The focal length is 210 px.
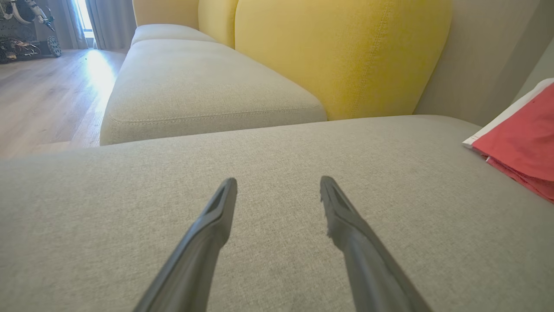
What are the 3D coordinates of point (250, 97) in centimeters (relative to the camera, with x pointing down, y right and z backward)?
(-16.8, -6.6, -52.4)

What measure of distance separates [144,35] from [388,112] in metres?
1.664

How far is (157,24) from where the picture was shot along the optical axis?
202.6 cm

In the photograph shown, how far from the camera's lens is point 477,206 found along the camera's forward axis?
0.709 ft

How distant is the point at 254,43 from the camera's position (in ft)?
3.535

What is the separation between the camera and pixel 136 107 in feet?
1.397

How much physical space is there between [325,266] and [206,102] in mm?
437

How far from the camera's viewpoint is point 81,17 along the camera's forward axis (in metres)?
2.406

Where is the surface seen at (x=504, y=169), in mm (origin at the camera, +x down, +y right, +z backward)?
(6, 329, -289)

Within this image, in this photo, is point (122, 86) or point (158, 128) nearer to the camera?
point (158, 128)

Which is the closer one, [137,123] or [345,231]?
[345,231]

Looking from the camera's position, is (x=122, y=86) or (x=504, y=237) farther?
(x=122, y=86)

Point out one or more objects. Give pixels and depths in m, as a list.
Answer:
- yellow back cushion (338, 56): 0.591 m

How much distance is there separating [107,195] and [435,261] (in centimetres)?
27.9

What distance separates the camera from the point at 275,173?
0.227 meters

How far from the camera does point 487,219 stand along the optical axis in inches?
7.99

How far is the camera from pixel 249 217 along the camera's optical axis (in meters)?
0.176

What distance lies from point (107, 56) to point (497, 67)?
327.8cm
